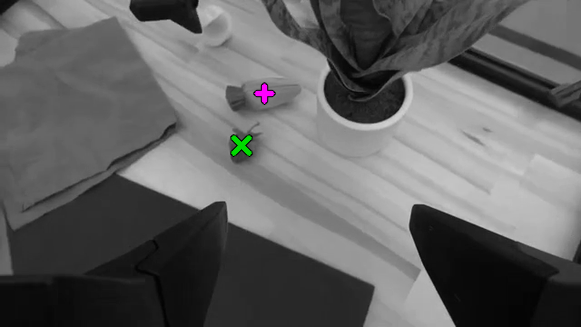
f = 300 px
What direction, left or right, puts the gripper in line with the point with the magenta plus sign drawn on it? left
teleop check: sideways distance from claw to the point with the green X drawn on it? left 6.5 cm
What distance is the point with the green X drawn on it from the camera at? around 33.8 cm
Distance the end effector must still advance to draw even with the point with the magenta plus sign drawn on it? around 26.7 cm
